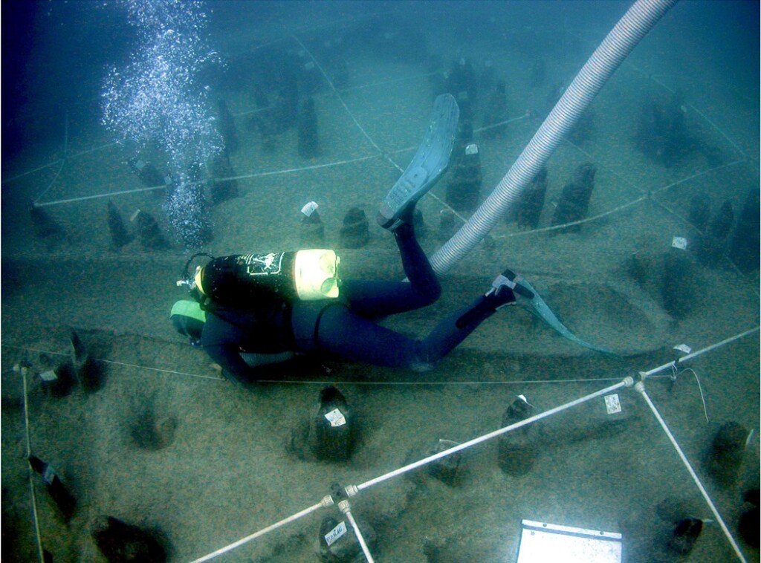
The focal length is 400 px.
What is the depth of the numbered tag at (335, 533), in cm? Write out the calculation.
Edge pixels: (325, 542), (346, 525)
Physical span: about 17.7 cm
Span in the image = sqrt((346 - 325)^2 + (542 - 525)^2) = 27 px
Distance = focal length * physical span / span in the image = 400 * 17.7 / 27 = 262.2 cm
